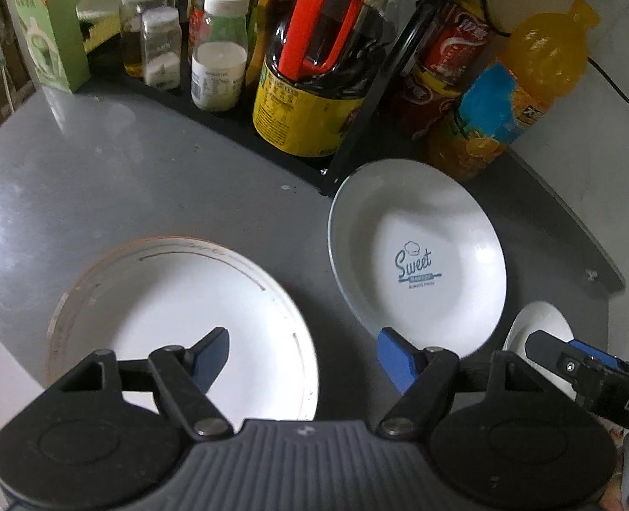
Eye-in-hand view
Question: Give me the range from the camera to point column 58, row 178. (in m) A rough figure will do. Reply in plain English.
Answer: Somewhere near 0.24 m.

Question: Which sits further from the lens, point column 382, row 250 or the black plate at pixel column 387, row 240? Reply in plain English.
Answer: No black plate in view, so I can't say.

Question: Locate a rimmed plate and estimate the distance from the camera (m).
Answer: column 170, row 310, 0.22 m

